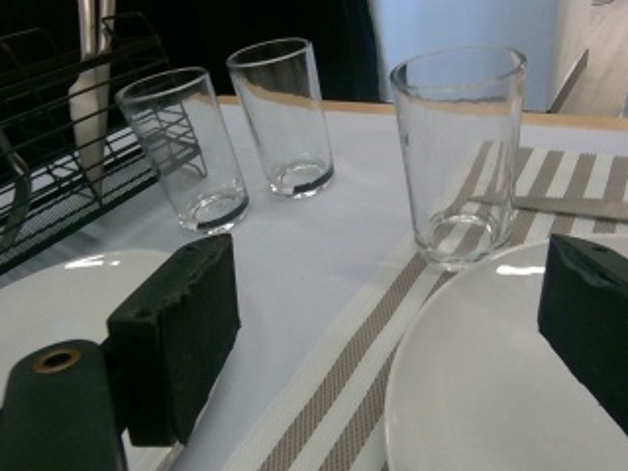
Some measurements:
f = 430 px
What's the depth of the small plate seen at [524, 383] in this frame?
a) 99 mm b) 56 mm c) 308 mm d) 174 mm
d
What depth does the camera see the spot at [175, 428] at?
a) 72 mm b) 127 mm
a
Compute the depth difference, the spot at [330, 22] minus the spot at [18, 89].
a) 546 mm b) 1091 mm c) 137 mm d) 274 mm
b
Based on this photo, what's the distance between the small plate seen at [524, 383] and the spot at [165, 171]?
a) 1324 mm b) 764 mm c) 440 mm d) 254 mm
d
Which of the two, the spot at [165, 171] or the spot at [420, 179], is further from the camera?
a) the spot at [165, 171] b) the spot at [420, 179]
a
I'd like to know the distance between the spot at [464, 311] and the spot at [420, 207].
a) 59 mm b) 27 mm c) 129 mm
a
